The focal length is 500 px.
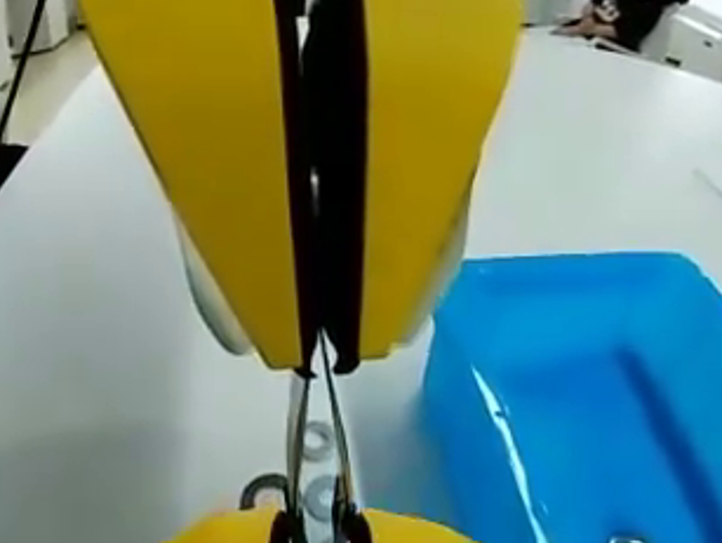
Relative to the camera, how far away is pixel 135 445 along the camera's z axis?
150mm

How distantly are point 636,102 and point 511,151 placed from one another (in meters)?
0.317

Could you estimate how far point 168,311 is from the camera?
20.1 centimetres

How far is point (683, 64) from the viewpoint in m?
2.721

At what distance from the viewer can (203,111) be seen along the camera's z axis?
4.5cm

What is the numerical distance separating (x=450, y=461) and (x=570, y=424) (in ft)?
0.180

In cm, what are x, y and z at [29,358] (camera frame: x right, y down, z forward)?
(-13.7, 3.5, 17.1)

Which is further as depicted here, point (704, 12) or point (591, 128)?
point (704, 12)

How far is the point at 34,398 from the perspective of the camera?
6.19 inches

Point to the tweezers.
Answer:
(297, 436)

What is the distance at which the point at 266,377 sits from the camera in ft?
0.593

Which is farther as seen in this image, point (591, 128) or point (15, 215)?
point (591, 128)

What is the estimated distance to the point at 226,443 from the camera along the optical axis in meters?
0.157

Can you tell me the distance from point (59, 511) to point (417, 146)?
0.156 m

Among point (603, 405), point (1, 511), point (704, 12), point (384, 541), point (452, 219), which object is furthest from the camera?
point (704, 12)

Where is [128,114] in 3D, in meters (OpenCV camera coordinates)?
(-0.023, -0.016, 0.043)

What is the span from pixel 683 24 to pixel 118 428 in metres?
3.889

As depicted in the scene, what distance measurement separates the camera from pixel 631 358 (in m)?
0.196
